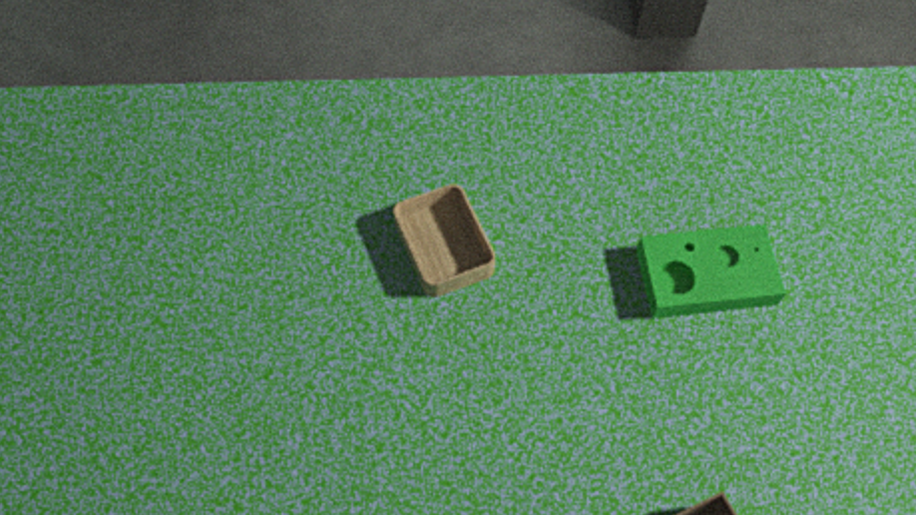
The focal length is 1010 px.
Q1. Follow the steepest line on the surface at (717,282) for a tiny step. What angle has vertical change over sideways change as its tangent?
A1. approximately 0°

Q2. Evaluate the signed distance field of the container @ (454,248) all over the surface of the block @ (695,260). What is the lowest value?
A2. approximately 12.4 cm

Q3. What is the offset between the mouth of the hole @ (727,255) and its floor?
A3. approximately 0.6 cm

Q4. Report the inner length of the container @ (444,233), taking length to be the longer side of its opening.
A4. approximately 8.0 cm

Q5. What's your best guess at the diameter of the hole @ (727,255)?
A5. approximately 2.1 cm

